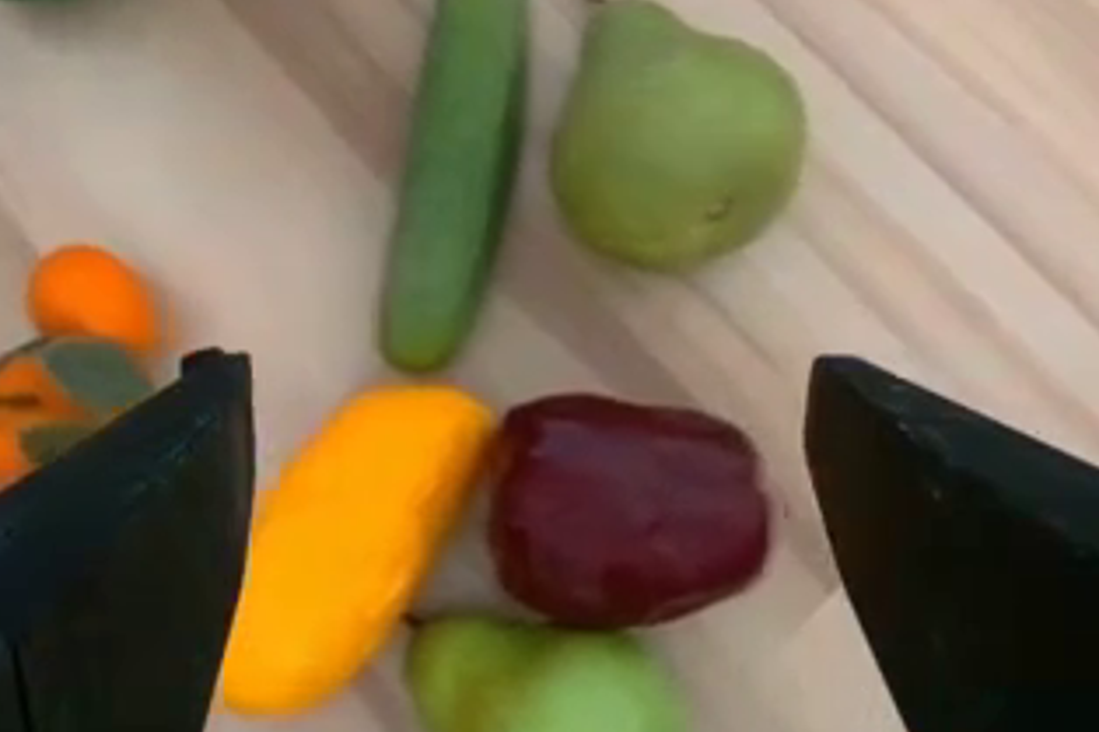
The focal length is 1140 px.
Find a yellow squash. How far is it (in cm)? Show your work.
Position in the image: (358, 513)
Opposite edges: (244, 711), (430, 386)
Apparent size = √((430 − 244)² + (711 − 386)²) = 374 px
Real size ≈ 10.8 cm
Depth = focal length × real size / apparent size = 1140 × 10.8 / 374 = 32.9 cm
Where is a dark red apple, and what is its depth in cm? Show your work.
Position in the image: (631, 527)
Opposite edges: (491, 513), (768, 513)
Apparent size = 768 − 491 = 277 px
Real size ≈ 7.9 cm
Depth = focal length × real size / apparent size = 1140 × 7.9 / 277 = 32.5 cm
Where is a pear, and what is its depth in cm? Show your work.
Position in the image: (677, 148)
Opposite edges: (564, 112), (800, 177)
Apparent size = √((800 − 564)² + (177 − 112)²) = 245 px
Real size ≈ 7.4 cm
Depth = focal length × real size / apparent size = 1140 × 7.4 / 245 = 34.4 cm
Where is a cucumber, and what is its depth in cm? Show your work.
Position in the image: (467, 120)
Opposite edges: (409, 129), (519, 148)
Apparent size = √((519 − 409)² + (148 − 129)²) = 112 px
Real size ≈ 3.7 cm
Depth = focal length × real size / apparent size = 1140 × 3.7 / 112 = 37.7 cm
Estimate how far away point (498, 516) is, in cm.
32.7
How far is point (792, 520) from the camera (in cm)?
36.6
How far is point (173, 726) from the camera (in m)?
0.082
